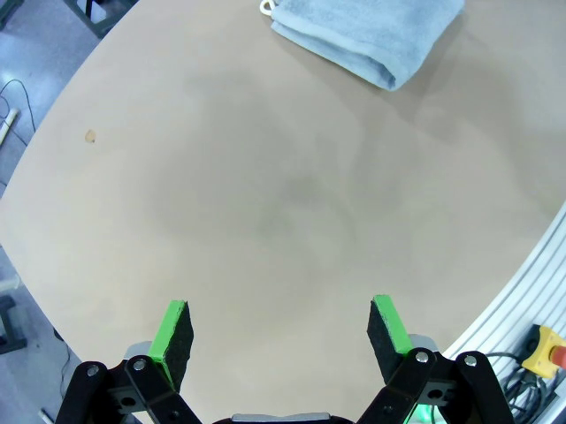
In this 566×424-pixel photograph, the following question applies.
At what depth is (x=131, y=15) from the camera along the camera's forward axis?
340 millimetres

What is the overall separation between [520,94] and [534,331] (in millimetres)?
410

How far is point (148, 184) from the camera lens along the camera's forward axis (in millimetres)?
345

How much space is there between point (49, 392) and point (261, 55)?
2171 millimetres

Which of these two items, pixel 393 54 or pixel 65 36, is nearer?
pixel 393 54

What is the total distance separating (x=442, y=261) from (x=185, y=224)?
0.932 feet

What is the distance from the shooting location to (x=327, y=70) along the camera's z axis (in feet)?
1.051

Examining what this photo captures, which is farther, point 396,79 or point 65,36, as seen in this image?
point 65,36

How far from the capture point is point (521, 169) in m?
0.303

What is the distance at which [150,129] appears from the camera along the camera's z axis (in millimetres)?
342

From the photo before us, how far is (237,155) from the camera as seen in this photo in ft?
1.093

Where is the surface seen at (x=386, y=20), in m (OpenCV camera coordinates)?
(0.121, -0.228, 0.310)

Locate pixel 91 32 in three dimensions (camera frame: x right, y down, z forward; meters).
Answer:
(-0.991, -0.962, 1.258)

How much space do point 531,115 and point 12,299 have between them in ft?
7.451

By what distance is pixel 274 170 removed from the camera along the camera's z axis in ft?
1.083

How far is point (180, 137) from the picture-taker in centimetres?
33.9

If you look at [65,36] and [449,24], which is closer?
[449,24]

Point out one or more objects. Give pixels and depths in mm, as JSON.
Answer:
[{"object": "blue-grey towel", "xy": [371, 35], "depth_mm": 313}, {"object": "metal rail", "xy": [523, 283], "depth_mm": 433}]
